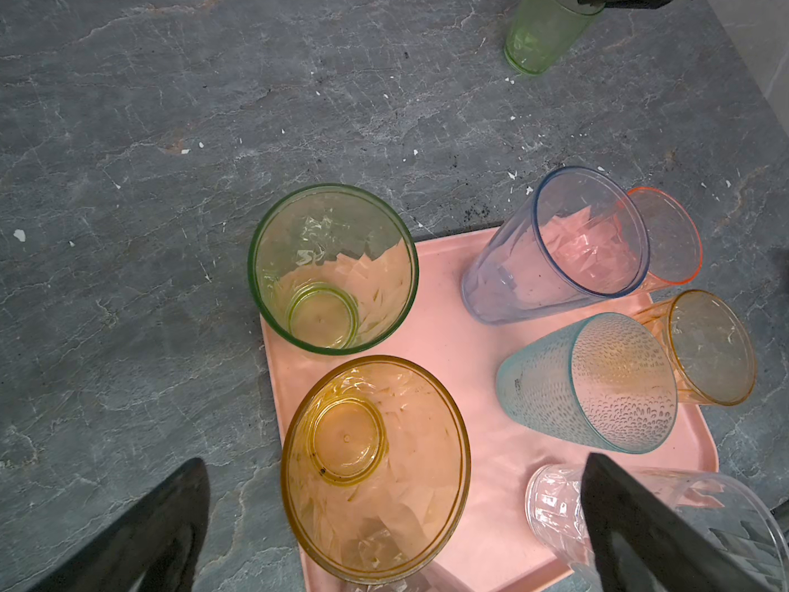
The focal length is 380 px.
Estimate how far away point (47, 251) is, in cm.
28.2
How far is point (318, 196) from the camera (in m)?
0.194
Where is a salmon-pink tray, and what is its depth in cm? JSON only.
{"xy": [493, 553], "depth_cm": 29.1}
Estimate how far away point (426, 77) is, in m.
0.430
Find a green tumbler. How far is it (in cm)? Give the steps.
Location: (552, 19)
Edge pixels: (521, 2), (584, 29)
Apparent span = √((584 − 521)² + (29 − 2)²) = 69 px
True span ≈ 7.4 cm
Depth = focal length × true span / apparent span = 380 × 7.4 / 69 = 40.8 cm
